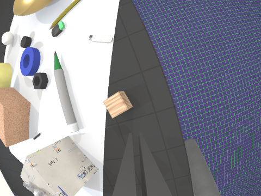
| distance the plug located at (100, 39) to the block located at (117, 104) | 10.1 cm |
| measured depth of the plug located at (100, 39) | 17.7 cm |
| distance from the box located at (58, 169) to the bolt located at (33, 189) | 5.6 cm |
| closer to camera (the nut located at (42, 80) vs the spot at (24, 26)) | the nut located at (42, 80) |
